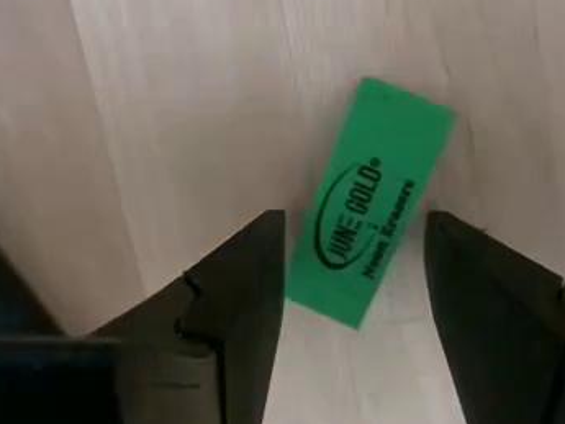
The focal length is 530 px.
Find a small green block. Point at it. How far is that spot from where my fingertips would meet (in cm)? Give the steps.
Where the fingertips would meet: pixel (359, 236), depth: about 11.0 cm
Small green block: pixel (370, 203), depth: about 9.8 cm
Forward = object depth - fingertip depth = 9.8 - 11.0 = -1.2 cm
Right of the fingertips: about 0.1 cm
Down from the fingertips: about -0.8 cm
Straight-line distance = sqrt(forward^2 + right^2 + down^2) = sqrt((-1.2)^2 + 0.1^2 + (-0.8)^2) = 1.4 cm
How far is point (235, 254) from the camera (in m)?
0.08
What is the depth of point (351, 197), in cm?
9.9
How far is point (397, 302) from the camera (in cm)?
10.7
